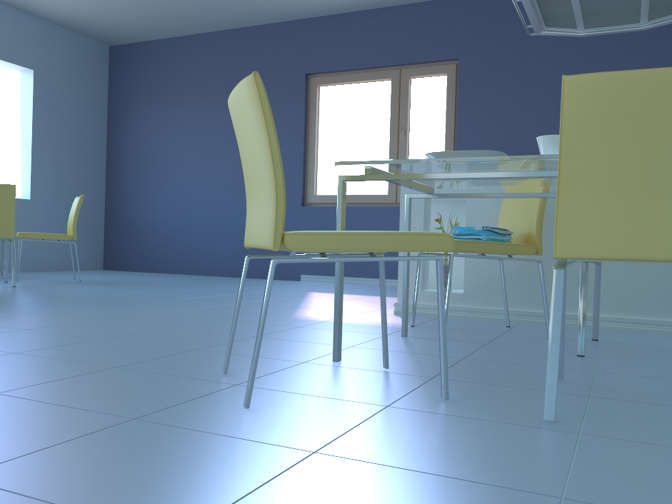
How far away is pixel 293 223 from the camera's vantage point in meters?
6.05

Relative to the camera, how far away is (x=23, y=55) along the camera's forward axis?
6054mm

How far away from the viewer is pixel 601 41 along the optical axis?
194 inches

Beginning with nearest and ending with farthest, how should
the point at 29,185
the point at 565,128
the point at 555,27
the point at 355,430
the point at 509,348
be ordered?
the point at 355,430 → the point at 565,128 → the point at 509,348 → the point at 555,27 → the point at 29,185

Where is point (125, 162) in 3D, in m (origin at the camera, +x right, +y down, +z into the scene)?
(-2.31, -0.98, 6.93)

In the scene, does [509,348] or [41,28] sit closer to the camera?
[509,348]

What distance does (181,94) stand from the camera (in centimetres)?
662

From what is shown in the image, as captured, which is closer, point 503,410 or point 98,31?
point 503,410

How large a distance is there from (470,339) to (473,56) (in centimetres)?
357

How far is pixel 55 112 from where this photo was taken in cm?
641

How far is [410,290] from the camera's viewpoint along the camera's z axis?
10.7 feet

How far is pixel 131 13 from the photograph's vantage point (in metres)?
5.99

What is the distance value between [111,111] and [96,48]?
68 cm

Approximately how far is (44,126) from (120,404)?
18.9 feet

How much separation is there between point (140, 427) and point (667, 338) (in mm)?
2286

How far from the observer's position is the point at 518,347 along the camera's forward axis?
2.28 m

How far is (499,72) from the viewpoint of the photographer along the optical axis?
17.2ft

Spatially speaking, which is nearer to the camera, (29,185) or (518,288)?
(518,288)

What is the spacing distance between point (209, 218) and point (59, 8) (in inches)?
94.5

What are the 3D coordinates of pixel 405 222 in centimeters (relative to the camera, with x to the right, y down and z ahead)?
(27, -11, 245)

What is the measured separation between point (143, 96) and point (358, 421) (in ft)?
20.7

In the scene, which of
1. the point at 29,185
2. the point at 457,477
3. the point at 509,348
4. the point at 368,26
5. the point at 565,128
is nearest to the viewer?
the point at 457,477

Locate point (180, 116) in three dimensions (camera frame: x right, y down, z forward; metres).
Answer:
(-1.63, -1.43, 6.62)
